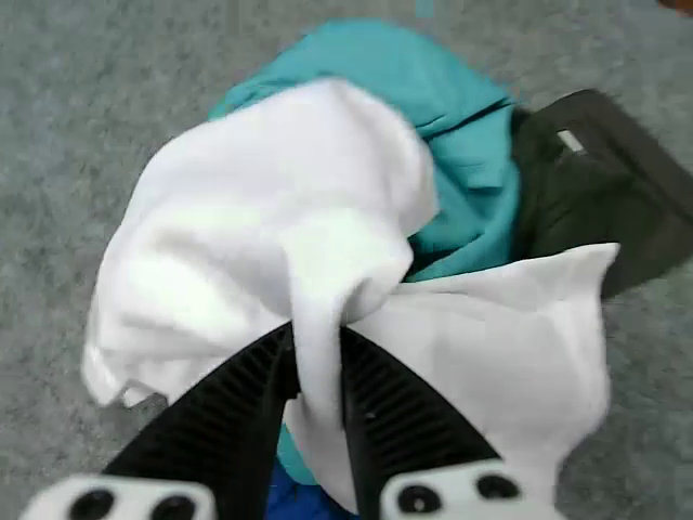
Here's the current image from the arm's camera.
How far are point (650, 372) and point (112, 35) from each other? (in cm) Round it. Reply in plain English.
The direct distance between point (650, 372) and point (112, 35) works out to 37cm.
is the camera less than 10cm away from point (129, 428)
no
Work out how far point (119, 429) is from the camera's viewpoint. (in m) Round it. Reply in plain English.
Along the camera's viewing axis, point (119, 429) is 0.25m out.
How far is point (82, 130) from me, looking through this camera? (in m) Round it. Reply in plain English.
Point (82, 130) appears at a camera distance of 0.30m.
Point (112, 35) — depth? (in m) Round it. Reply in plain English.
From the lens, point (112, 35) is about 0.31m away.
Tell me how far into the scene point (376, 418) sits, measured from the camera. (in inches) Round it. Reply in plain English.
The z-distance from the camera to point (376, 418) is 4in.
